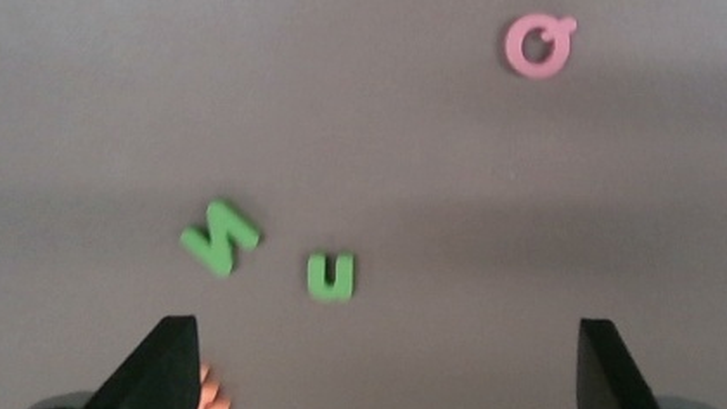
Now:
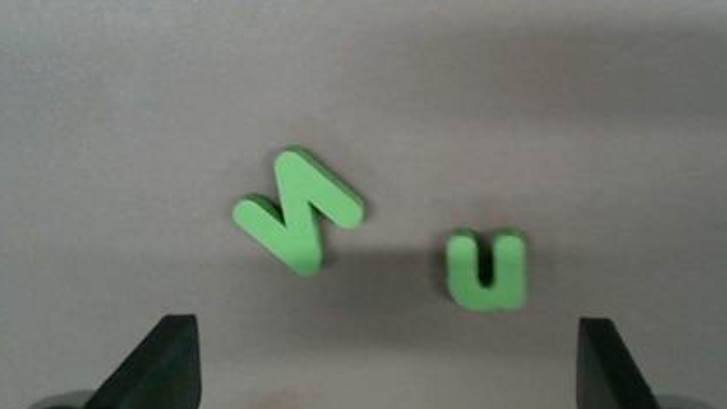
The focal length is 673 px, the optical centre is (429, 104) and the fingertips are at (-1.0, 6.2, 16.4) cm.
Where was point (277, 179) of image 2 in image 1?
[208, 217]
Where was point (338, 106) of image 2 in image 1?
[248, 173]
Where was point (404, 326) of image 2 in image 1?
[280, 309]
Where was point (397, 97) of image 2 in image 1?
[282, 171]
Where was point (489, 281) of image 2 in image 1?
[331, 283]
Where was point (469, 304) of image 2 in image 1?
[319, 296]
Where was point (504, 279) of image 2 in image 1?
[340, 282]
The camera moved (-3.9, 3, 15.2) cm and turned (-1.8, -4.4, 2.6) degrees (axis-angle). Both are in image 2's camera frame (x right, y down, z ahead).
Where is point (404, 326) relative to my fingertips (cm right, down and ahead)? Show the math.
In image 1: (280, 309)
Lens distortion: small
With the camera's turn undone = (280, 309) rotated by (1.8, 4.4, -2.6) degrees = (343, 289)
Shift in x = 343 - 404 = -61 px
Pixels from centre = 343 - 429 = -86 px
Depth = (focal length · move right - pixels from centre · move ahead) / shift = (673 · (-3.9) - (-86) · 15.2) / (-61) = (-2624.7 - (-1307.2)) / (-61) = -1317.5 / (-61) = 21.6 cm
Right of the camera = (x - centre x) · depth / focal length = (404 - 429) · 21.6 / 673 = -0.8 cm
Down from the camera = (y - centre y) · depth / focal length = (326 - 104) · 21.6 / 673 = 7.1 cm
Offset = (right, down, depth) - fingertips = (-0.8, 7.1, 21.6) - (-1.0, 6.2, 16.4) = (0.2, 0.9, 5.2) cm
Would the fingertips close on that exact spot? no
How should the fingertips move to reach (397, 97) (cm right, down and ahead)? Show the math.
In image 1: (282, 171)
Lens distortion: small
With the camera's turn undone = (282, 171) rotated by (1.8, 4.4, -2.6) degrees = (338, 154)
Shift in x = 338 - 397 = -59 px
Pixels from centre = 338 - 429 = -91 px
Depth = (focal length · move right - pixels from centre · move ahead) / shift = (673 · (-3.9) - (-91) · 15.2) / (-59) = (-2624.7 - (-1383.2)) / (-59) = -1241.5 / (-59) = 21.0 cm
Right of the camera = (x - centre x) · depth / focal length = (397 - 429) · 21.0 / 673 = -1.0 cm
Down from the camera = (y - centre y) · depth / focal length = (97 - 104) · 21.0 / 673 = -0.2 cm
Offset = (right, down, depth) - fingertips = (-1.0, -0.2, 21.0) - (-1.0, 6.2, 16.4) = (0.0, -6.4, 4.6) cm
Would the fingertips close on that exact spot? no
